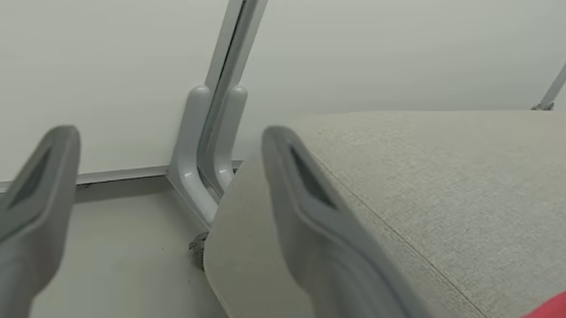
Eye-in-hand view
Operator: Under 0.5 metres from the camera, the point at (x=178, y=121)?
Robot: no
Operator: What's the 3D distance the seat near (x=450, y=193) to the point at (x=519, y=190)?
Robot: My estimate is 0.077 metres.
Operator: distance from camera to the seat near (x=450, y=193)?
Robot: 0.478 metres.
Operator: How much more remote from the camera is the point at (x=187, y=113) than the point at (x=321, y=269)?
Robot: That's about 0.730 metres.
